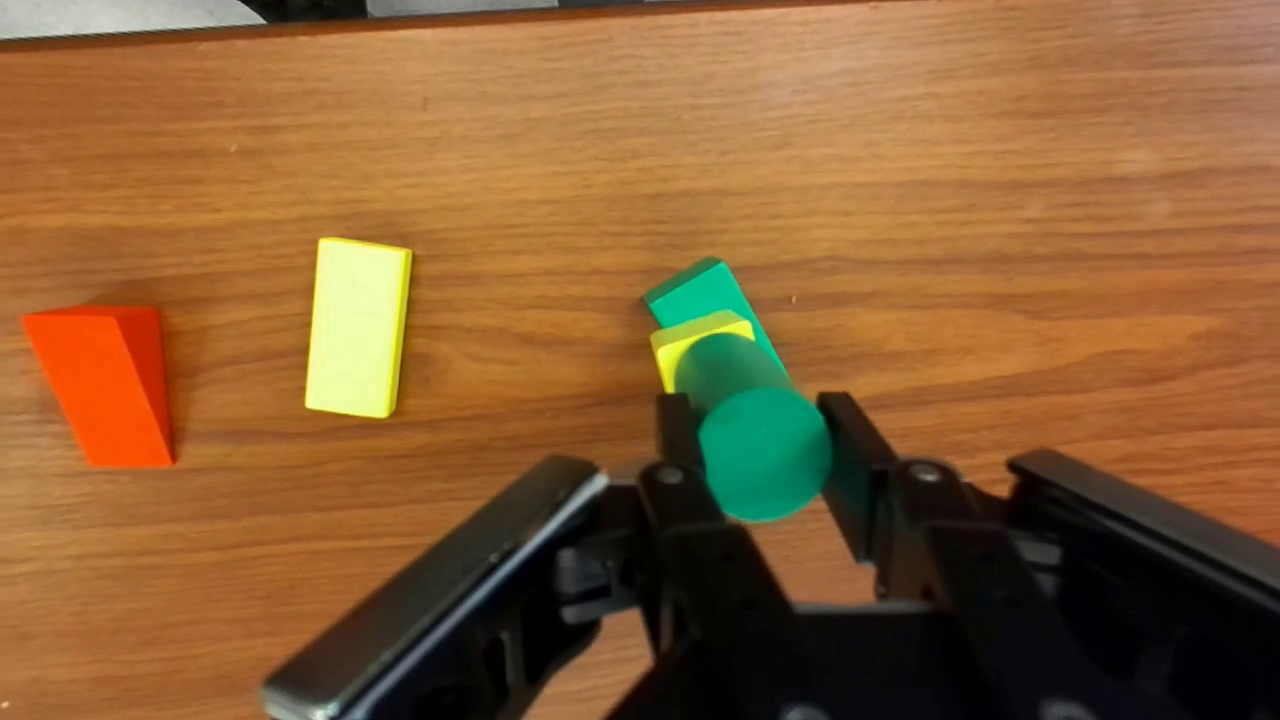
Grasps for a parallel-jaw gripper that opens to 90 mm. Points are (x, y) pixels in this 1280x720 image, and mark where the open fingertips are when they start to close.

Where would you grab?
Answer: [[292, 313], [437, 338]]

